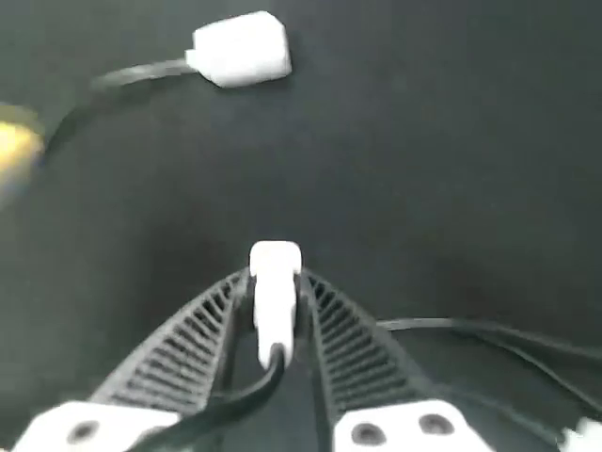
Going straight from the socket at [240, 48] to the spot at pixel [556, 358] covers 0.242 meters.
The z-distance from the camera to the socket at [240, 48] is 0.257 meters.
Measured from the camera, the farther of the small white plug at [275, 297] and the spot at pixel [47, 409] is the spot at pixel [47, 409].
